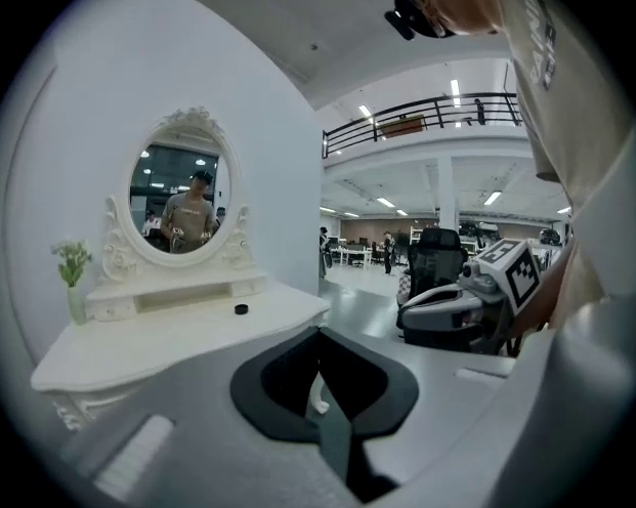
Compute the depth of point (413, 199) in camera coordinates. (in m) Digits only. -> 4.04
Compute the depth of point (441, 131) in camera coordinates. (in m) Digits only. -> 1.64
Compute the depth of point (392, 163) in camera coordinates. (in m) Digits only. -> 2.42
